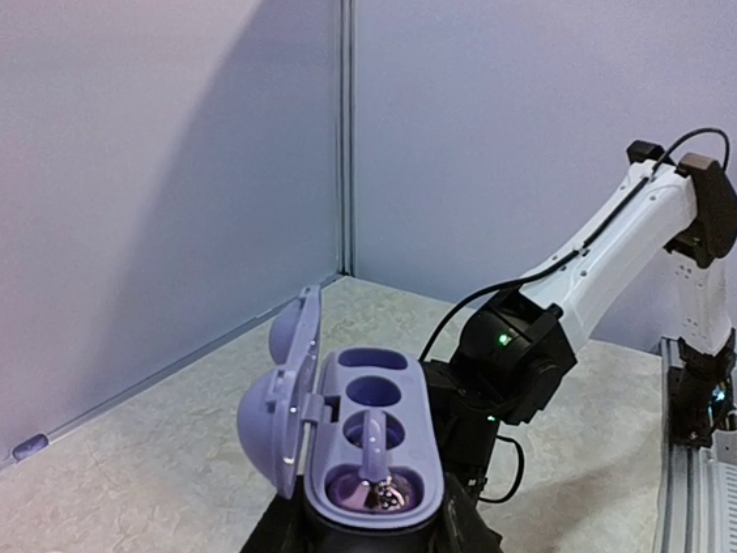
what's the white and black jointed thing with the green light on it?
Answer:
It's a robot arm with a black cable running along it.
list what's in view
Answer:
An open lilac case with an earbud-like piece in it, black gripper parts, a white and black robot arm with a cable, a small purple piece by the wall, pale panels and a mottled light surface.
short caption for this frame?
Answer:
Open case in gripper, robot arm behind
Out of the surface at x=145, y=101 and the seated earbud located at x=379, y=492, which one is the farther away?
Answer:
The surface at x=145, y=101
